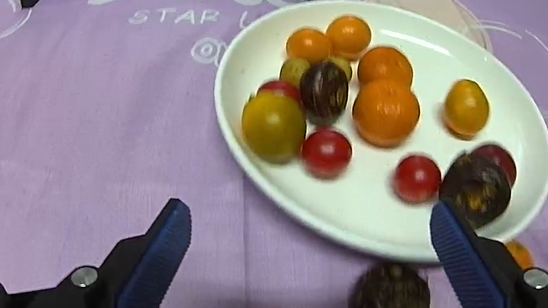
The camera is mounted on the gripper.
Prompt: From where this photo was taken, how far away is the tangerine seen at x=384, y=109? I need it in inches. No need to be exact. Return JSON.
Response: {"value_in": 9}

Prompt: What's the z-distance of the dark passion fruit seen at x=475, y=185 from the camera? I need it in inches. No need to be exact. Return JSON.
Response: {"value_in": 8}

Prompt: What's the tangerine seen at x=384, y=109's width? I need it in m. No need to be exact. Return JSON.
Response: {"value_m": 0.04}

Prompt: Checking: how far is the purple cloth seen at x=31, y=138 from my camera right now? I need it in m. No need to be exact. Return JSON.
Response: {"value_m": 0.21}

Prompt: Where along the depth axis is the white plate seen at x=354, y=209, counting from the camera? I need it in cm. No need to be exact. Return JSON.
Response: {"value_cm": 22}

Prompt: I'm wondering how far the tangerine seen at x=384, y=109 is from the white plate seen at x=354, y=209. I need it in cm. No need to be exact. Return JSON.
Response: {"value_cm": 7}

